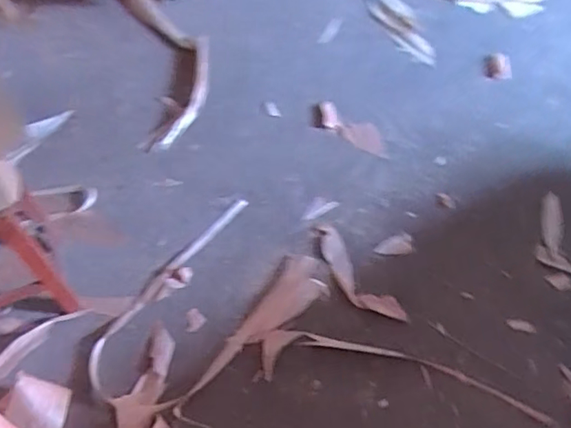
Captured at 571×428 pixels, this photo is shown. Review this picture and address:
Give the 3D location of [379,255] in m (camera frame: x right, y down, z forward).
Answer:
(0.249, 0.110, 1.417)

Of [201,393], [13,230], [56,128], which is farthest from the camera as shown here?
[56,128]

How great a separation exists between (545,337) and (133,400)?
0.993 m

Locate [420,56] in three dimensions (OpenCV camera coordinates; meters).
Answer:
(0.537, -0.626, 2.139)

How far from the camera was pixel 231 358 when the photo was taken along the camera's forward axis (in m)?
1.243

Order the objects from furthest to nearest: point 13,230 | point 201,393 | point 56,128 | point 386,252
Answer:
point 56,128 → point 386,252 → point 201,393 → point 13,230

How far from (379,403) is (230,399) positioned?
1.088 ft

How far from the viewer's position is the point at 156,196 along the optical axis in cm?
150.0

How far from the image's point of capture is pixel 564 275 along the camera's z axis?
1418mm

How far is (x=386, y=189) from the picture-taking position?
1.621m

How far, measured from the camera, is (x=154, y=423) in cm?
113.7

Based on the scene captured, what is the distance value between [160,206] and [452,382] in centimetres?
87.8

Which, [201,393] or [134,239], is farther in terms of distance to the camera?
[134,239]

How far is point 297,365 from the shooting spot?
1.242 metres

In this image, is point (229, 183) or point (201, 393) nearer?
point (201, 393)

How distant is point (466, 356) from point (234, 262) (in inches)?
23.98

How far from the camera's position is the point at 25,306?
1278 mm

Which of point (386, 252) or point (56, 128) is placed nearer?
point (386, 252)

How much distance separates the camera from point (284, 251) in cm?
139.8

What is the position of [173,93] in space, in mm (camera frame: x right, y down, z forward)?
(-369, -395, 1766)

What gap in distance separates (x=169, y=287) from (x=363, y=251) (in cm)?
50.8

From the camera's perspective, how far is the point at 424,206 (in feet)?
5.127

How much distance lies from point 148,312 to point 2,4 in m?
1.094
